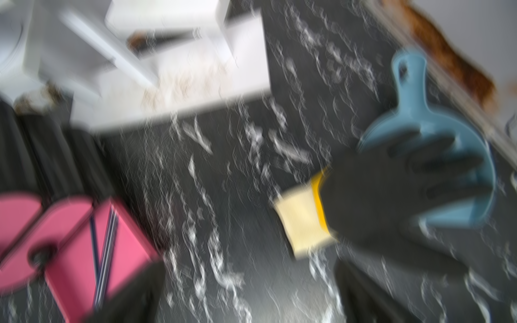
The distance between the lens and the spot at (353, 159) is 9.3 inches.
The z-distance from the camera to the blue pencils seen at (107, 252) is 12.1 inches.
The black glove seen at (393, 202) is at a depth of 8.8 inches.
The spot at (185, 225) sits 12.0 inches from the camera.
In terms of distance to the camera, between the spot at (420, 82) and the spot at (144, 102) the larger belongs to the spot at (144, 102).
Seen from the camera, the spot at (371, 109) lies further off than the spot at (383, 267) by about 1.7 inches.
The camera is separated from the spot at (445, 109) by 10.0 inches.
